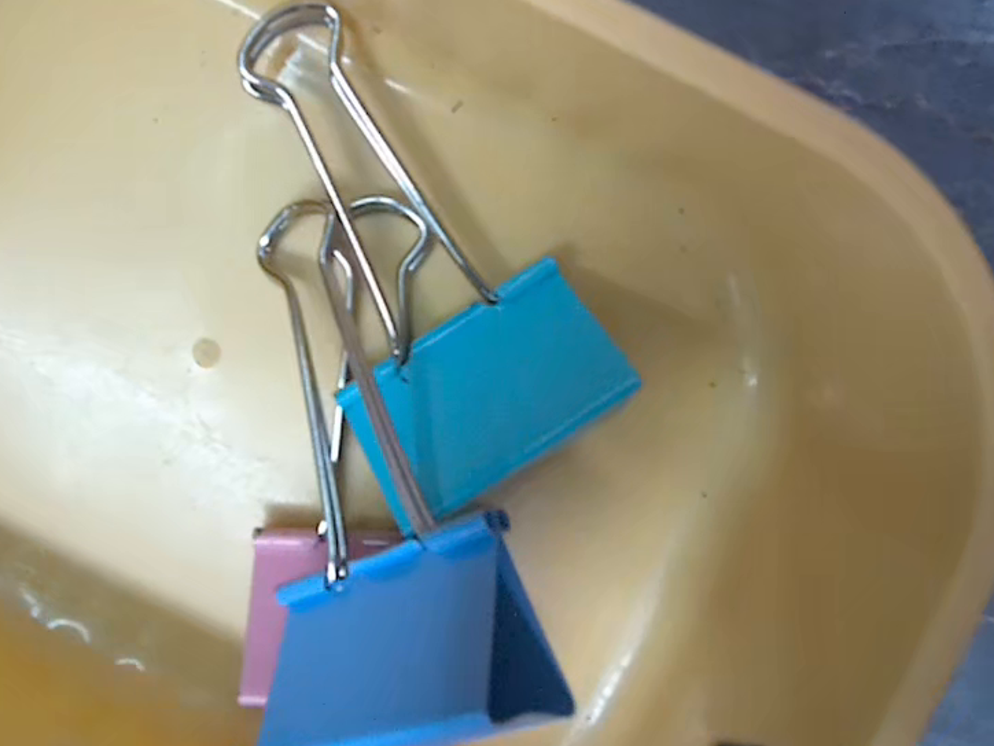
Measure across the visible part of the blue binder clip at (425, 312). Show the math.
Real size ≈ 9.9 cm
Edge pixels: (243, 45), (529, 463)
Apparent size = sqrt((529 - 243)^2 + (463 - 45)^2) = 506 px
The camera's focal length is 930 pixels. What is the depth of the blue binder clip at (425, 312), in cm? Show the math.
Depth = focal length * real size / apparent size = 930 * 9.9 / 506 = 18.2 cm
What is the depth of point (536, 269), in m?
0.190
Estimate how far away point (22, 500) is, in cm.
20.7
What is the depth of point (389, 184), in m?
0.195
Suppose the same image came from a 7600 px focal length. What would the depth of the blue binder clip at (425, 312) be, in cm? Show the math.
Depth = focal length * real size / apparent size = 7600 * 9.9 / 506 = 148.7 cm
